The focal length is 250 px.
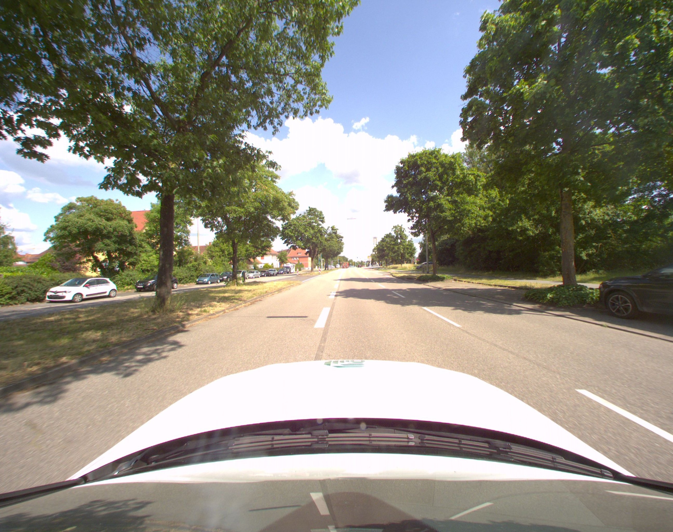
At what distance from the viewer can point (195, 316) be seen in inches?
299

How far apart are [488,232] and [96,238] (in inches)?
1430

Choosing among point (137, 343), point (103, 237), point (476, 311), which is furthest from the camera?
point (103, 237)

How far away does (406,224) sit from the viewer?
91.2 ft

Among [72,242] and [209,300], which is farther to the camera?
[72,242]

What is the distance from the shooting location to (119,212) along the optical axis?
24.2 metres

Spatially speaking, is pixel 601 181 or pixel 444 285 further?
pixel 444 285

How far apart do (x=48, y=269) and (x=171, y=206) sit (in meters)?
36.5

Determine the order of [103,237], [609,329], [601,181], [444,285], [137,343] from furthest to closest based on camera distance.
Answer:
[103,237] > [444,285] > [601,181] > [609,329] > [137,343]

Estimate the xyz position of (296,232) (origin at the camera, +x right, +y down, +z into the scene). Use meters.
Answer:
(-8.72, -6.21, 49.51)

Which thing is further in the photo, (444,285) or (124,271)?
(124,271)

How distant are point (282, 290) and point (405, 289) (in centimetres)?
818

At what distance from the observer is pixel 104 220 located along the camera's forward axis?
23.0m

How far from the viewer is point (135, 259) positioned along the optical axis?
80.4 feet

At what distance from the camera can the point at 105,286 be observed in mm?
18497

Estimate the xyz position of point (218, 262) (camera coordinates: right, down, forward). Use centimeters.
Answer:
(-1893, -27, 3887)

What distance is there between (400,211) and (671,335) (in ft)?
68.9

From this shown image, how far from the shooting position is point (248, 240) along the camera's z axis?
18.0 metres

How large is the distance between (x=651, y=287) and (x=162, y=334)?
11.4 meters

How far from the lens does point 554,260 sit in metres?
18.7

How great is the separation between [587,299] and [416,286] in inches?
416

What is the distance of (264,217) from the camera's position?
824 inches

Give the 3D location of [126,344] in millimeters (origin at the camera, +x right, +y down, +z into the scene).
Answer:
(-4221, 1552, 4959)
